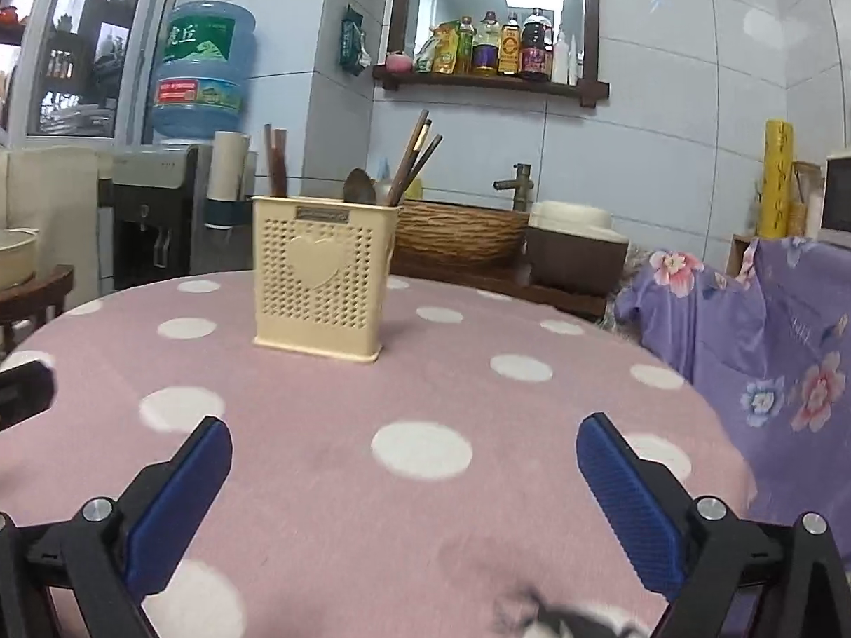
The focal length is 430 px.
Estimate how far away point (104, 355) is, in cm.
35.0
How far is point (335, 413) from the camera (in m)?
0.324
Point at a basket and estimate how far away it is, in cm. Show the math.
Location: (320, 254)
Endpoints: (306, 352), (326, 199)
Span in the image = √((326 - 306)² + (352 - 199)²) = 154 px
True span ≈ 15.5 cm
Depth = focal length × true span / span in the image = 430 × 15.5 / 154 = 43.3 cm
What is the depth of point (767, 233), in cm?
88.5
